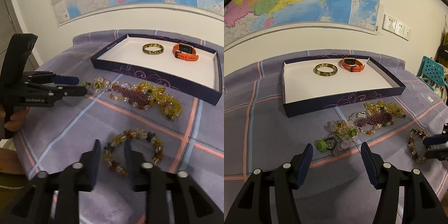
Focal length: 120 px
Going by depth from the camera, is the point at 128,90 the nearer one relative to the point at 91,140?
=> No
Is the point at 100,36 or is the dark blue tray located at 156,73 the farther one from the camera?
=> The point at 100,36
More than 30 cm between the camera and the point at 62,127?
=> No
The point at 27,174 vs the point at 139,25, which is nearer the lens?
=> The point at 27,174
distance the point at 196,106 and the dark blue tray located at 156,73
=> ~9.0 cm
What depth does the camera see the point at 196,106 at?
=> ~15.8 cm
